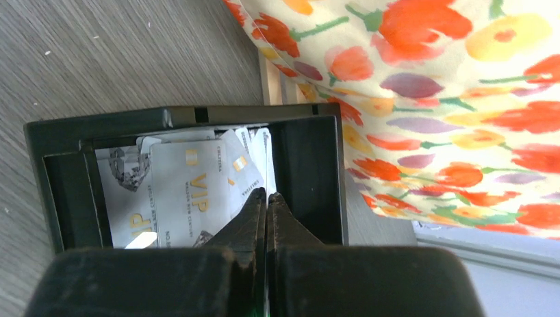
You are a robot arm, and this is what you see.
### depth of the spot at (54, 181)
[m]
Maybe 0.13 m.

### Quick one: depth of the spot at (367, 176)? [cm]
About 29 cm from the camera.

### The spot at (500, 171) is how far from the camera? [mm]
Estimated at 211 mm.

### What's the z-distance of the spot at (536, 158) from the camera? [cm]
Its depth is about 19 cm.

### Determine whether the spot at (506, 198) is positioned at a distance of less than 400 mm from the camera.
yes

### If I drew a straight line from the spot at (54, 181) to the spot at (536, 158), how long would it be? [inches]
Approximately 10 in.

